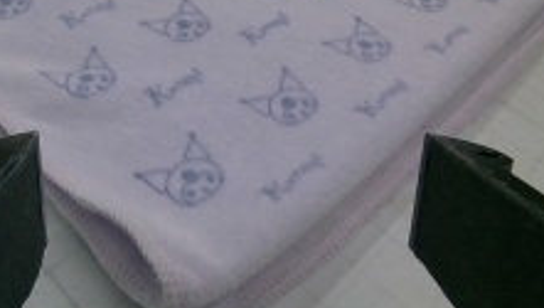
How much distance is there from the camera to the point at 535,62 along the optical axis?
283 mm

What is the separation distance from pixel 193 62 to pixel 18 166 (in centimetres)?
14.5

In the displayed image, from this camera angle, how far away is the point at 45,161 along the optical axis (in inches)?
6.75

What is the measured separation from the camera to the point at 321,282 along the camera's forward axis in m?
0.186

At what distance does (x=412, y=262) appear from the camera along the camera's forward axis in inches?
7.82

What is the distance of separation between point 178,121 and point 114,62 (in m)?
0.041

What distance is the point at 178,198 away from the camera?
0.585 feet

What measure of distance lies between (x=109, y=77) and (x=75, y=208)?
0.065m

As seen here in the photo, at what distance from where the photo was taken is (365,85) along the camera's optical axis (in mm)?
232

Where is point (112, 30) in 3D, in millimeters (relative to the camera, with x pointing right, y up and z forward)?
(-70, 54, 225)

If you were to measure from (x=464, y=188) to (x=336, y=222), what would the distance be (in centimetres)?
10.8

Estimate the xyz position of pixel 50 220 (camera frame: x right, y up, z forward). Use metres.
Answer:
(-0.077, -0.023, 0.178)

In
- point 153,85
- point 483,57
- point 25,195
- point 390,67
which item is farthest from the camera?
point 483,57

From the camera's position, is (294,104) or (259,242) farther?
(294,104)

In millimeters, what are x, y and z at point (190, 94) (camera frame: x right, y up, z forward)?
(-33, 24, 211)

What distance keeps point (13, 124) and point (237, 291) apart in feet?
0.325

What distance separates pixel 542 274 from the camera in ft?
0.259

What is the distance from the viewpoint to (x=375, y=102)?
227 millimetres

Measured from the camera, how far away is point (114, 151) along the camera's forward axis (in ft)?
0.613

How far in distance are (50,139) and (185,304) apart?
3.06 inches

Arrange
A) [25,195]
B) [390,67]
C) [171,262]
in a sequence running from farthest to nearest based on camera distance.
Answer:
[390,67], [171,262], [25,195]

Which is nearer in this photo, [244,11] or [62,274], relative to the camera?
[62,274]

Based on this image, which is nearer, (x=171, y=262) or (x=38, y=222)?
(x=38, y=222)
